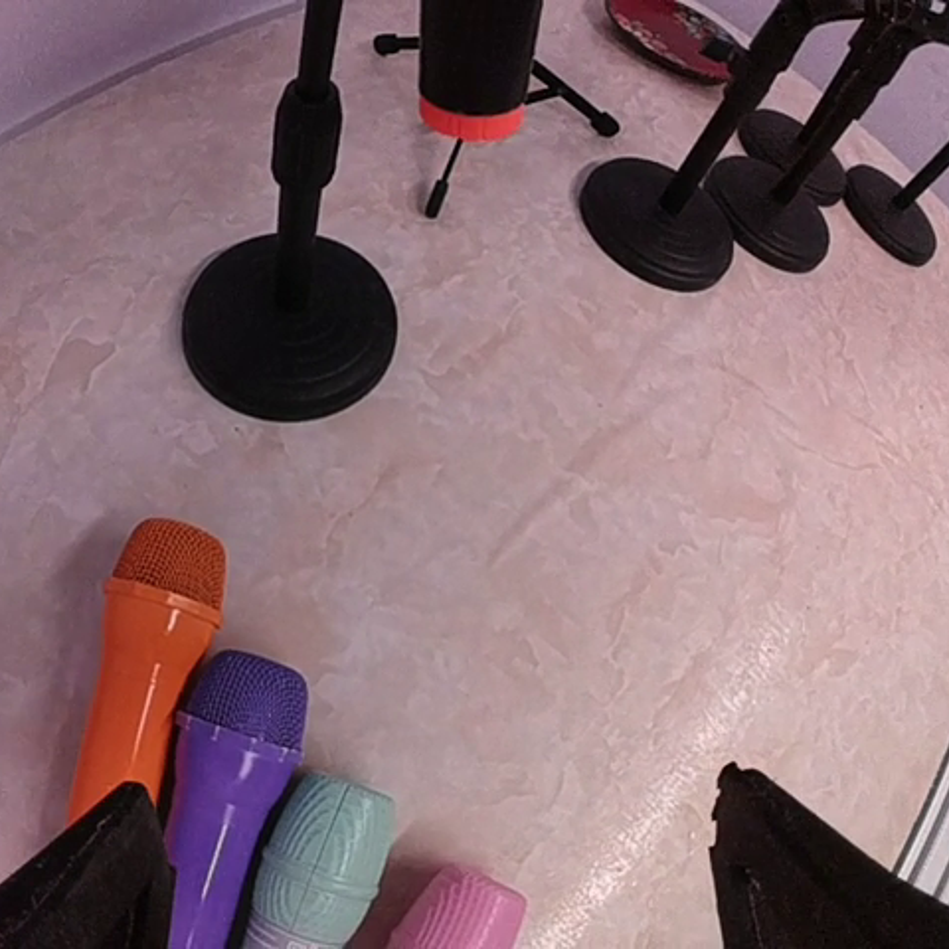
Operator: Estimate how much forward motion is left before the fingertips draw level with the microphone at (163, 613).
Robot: 5.1 inches
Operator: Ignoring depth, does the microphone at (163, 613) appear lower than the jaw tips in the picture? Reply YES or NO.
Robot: NO
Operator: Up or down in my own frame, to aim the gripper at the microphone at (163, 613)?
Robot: Down
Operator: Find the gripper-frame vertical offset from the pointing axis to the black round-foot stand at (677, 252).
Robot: Up: 1.4 inches
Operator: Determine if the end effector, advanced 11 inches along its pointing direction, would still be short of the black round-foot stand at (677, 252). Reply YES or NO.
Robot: YES
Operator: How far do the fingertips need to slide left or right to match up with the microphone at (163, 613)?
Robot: Left: 3.9 inches
